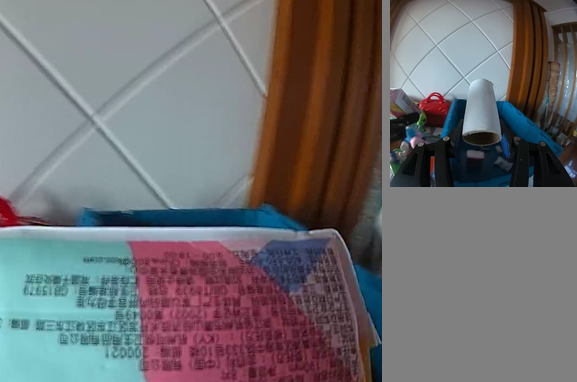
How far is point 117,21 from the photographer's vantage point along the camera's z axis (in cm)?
72.9

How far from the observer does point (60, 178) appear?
768 millimetres

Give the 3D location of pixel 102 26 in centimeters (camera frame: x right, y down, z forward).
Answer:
(-19.6, -40.4, 71.0)

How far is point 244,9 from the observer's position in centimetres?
84.6

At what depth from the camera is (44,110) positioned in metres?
0.693

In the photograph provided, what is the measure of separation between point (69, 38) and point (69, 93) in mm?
132

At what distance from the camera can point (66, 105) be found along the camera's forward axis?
2.377ft

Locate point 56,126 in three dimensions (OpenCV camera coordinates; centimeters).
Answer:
(-30.8, -15.8, 72.4)

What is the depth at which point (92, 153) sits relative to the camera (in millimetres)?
805

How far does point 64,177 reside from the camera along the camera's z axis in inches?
30.60

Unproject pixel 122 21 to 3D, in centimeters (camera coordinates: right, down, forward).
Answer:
(-15.3, -42.5, 73.4)

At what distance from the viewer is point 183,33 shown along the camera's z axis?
2.746ft

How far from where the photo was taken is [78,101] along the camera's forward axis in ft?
2.424
